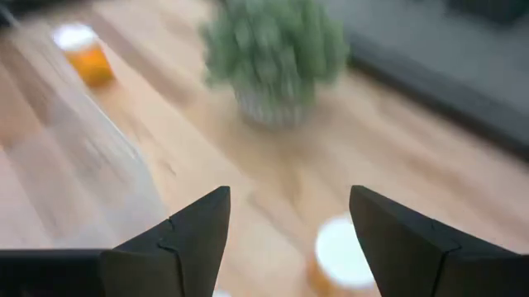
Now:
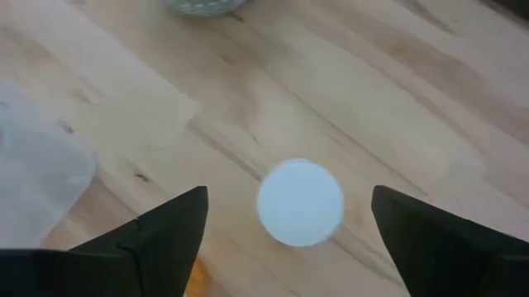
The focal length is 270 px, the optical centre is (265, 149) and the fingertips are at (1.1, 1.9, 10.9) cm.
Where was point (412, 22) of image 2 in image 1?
[419, 146]
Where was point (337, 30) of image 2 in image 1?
[365, 146]
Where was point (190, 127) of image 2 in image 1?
[250, 201]
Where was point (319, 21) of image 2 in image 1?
[352, 138]
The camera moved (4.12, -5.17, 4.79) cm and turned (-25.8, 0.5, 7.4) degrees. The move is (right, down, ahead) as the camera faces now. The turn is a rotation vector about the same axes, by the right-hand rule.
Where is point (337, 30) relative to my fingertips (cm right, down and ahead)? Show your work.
Same point in image 1: (365, 146)
Lens distortion: small
Without the rotation = (365, 146) rotated by (25.8, -0.5, -7.4) degrees = (365, 0)
Disparity in y = 0 - 30 = -30 px
Pixels from centre = 0 - 149 = -149 px
Depth = (focal length * move down - pixels from centre * move ahead) / disparity = (270 * (-5.17) - (-149) * 4.79) / (-30) = (-1395.9 - (-713.71)) / (-30) = -682.19 / (-30) = 22.7 cm
Right of the camera = (x - centre x) * depth / focal length = (337 - 265) * 22.7 / 270 = 6.1 cm
Down from the camera = (y - centre y) * depth / focal length = (30 - 149) * 22.7 / 270 = -10.0 cm
From the fingertips = (right, down, depth) - fingertips = (6.1, -10.0, 22.7) - (1.1, 1.9, 10.9) = (5.0, -11.9, 11.8) cm
Is that point where the fingertips would close? no
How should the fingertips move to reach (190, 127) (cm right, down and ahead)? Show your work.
Same point in image 1: (250, 201)
Lens distortion: small
Without the rotation = (250, 201) rotated by (25.8, -0.5, -7.4) degrees = (246, 79)
Disparity in x = 246 - 190 = 56 px
Pixels from centre = 246 - 265 = -19 px
Depth = (focal length * move right - pixels from centre * move ahead) / disparity = (270 * 4.12 - (-19) * 4.79) / 56 = (1112.4 - (-91.01)) / 56 = 1203.41 / 56 = 21.5 cm
Right of the camera = (x - centre x) * depth / focal length = (190 - 265) * 21.5 / 270 = -6.0 cm
Down from the camera = (y - centre y) * depth / focal length = (127 - 149) * 21.5 / 270 = -1.8 cm
From the fingertips = (right, down, depth) - fingertips = (-6.0, -1.8, 21.5) - (1.1, 1.9, 10.9) = (-7.1, -3.7, 10.6) cm
Is that point where the fingertips would close? no
